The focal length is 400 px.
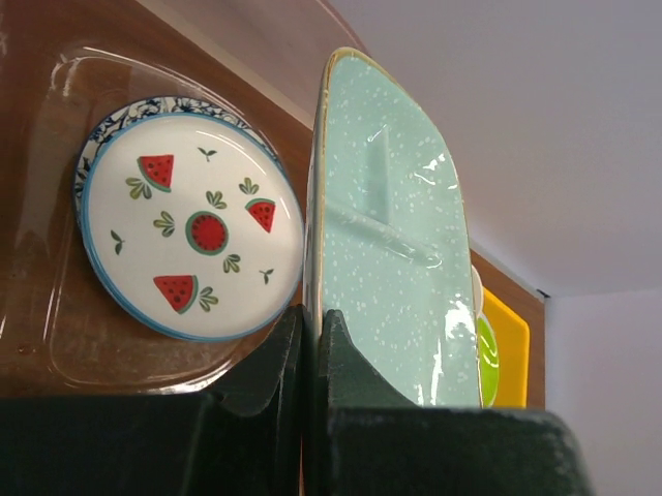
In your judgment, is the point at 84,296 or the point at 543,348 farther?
the point at 543,348

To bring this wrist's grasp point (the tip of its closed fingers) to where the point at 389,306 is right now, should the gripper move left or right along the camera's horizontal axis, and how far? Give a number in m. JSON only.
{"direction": "right", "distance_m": 0.034}

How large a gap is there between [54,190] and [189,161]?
0.359ft

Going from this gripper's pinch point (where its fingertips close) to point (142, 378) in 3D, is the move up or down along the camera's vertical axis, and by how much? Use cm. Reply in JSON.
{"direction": "down", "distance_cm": 8.6}

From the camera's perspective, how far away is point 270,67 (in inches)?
18.05

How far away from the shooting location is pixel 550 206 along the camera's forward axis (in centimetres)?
65.2

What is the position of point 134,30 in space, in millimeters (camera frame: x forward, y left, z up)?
(393, 200, 218)

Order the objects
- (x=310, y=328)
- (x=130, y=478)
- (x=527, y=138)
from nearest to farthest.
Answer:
(x=130, y=478), (x=310, y=328), (x=527, y=138)

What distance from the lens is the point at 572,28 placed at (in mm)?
384

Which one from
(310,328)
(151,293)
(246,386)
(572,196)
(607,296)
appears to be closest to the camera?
(246,386)

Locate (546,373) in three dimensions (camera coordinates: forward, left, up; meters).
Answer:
(0.941, -0.492, -0.288)

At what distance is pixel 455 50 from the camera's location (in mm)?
428

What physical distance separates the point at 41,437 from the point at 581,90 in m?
0.544

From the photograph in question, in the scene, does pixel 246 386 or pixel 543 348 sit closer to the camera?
pixel 246 386

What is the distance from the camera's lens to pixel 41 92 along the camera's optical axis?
33.1 centimetres

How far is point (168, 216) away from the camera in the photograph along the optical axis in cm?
34.0

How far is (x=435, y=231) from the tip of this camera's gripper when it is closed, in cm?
10.9

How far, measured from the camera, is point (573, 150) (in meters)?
0.530

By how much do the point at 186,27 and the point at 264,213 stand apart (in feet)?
0.731

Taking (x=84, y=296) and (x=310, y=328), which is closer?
(x=310, y=328)

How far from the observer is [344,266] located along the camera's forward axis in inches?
7.19

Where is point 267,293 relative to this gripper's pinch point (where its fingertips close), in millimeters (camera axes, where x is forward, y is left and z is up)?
(243, 60, -17)

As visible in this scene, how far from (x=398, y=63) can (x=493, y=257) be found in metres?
0.506

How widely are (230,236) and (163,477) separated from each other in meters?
0.351

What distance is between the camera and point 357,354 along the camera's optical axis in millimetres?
98

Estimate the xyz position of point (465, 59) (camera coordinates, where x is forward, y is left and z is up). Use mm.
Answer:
(436, -140, 209)
